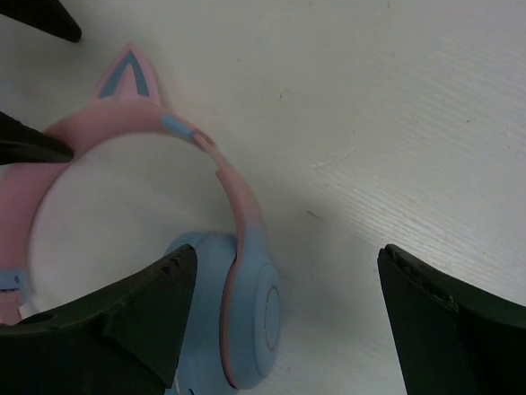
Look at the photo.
> A person stands in front of the camera, facing it. Which of their hands, left or right, is nearer to the cat ear at column 130, row 80?
Options: right | left
right
> To crop the pink headband at column 128, row 107 out of the photo while keeping the headphones at column 228, row 354, which edge should you trim from: bottom or top?
Options: bottom | top
top
> If the image were mirrored left-to-right, which side would the headphones at column 228, row 354 be on relative to the cat ear at column 130, row 80, right or left?
Options: left | right
left
> Reading this photo left to right like a line of text, which comes first, the headphones at column 228, row 354 or the pink headband at column 128, row 107?
Options: the headphones | the pink headband
the pink headband
> If a level laser beam moves downward across the image from its top, which of the pink headband at column 128, row 107 or the headphones at column 228, row 354 does it cross first?
Options: the pink headband | the headphones
the pink headband
> Would you disagree or agree that, from the camera's view, the pink headband at column 128, row 107 is not on the gripper's right?
Options: agree | disagree
agree
